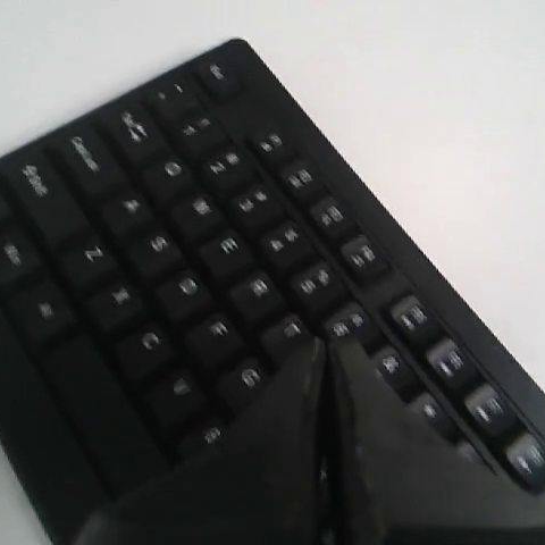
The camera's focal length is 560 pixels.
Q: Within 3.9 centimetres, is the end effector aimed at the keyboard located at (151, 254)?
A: no
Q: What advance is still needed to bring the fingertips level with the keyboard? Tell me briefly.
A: Still 7.6 centimetres.
